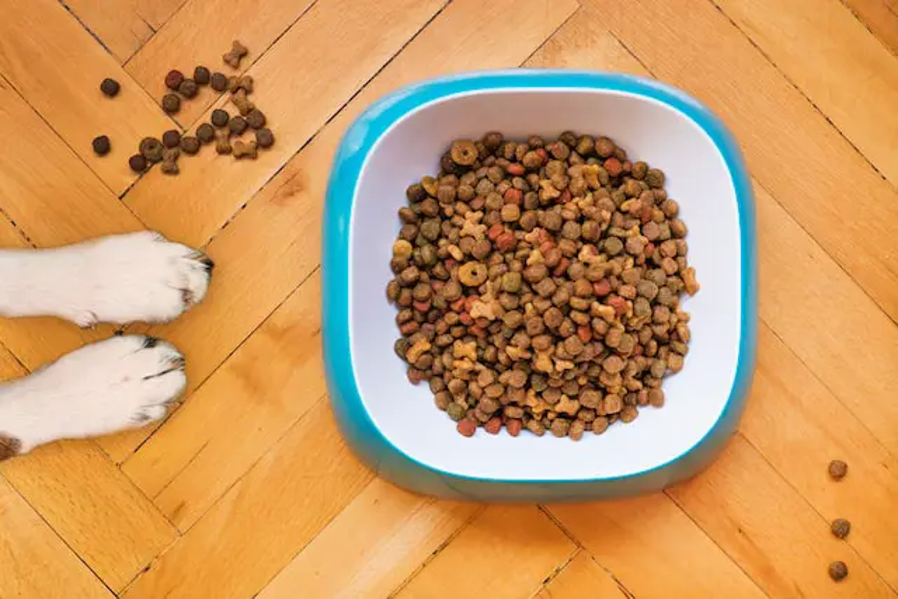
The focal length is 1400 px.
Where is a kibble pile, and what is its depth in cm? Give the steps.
Pixel: (542, 284)
Edge pixels: (483, 138), (601, 432)
Apparent span = sqrt((601 - 483)^2 + (432 - 138)^2) = 317 px
Physical span: about 15.7 cm
Depth = focal length * physical span / apparent span = 1400 * 15.7 / 317 = 69.3 cm
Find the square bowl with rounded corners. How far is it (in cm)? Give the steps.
Pixel: (372, 327)
Edge pixels: (326, 357), (751, 218)
Apparent span = sqrt((751 - 326)^2 + (357 - 218)^2) = 447 px
Physical span: about 21.7 cm
Depth = focal length * physical span / apparent span = 1400 * 21.7 / 447 = 68.0 cm
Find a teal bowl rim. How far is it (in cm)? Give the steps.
Pixel: (338, 296)
Edge pixels: (326, 241), (755, 359)
Apparent span = sqrt((755 - 326)^2 + (359 - 241)^2) = 445 px
Physical span: about 21.5 cm
Depth = focal length * physical span / apparent span = 1400 * 21.5 / 445 = 67.6 cm
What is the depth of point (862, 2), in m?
0.737
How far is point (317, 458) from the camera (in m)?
0.728
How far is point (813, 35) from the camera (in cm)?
73.7
